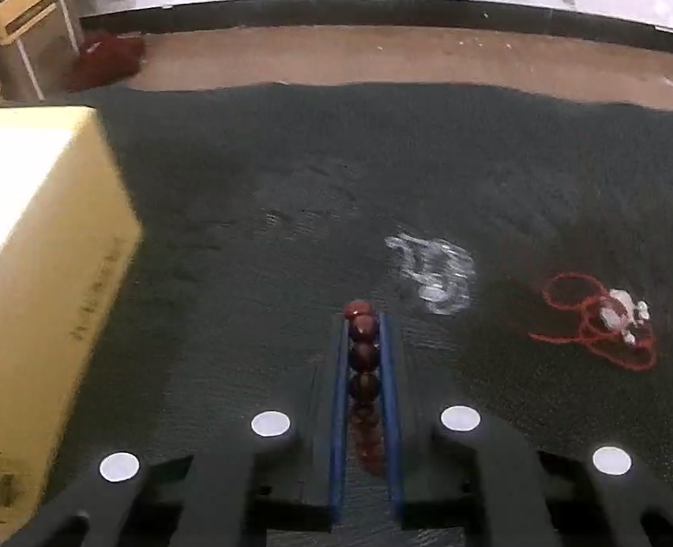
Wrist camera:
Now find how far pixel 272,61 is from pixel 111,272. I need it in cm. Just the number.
120.3
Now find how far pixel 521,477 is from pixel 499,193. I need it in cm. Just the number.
30.5
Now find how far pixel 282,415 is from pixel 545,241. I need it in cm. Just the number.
27.9
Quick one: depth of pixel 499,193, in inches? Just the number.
13.5
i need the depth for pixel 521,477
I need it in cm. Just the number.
6.6
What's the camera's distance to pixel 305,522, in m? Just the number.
0.072
